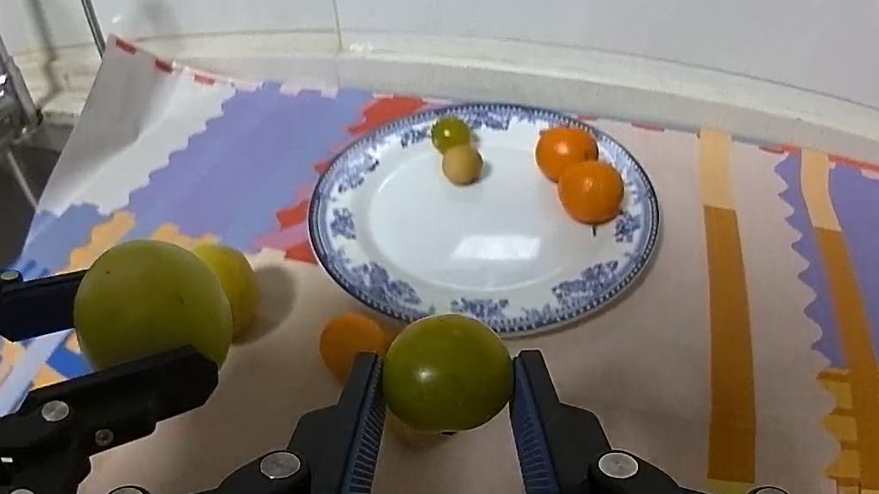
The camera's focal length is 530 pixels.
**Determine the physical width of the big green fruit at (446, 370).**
2.8 cm.

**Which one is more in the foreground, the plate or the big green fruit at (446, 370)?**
The big green fruit.

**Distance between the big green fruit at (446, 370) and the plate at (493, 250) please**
20.5 cm.

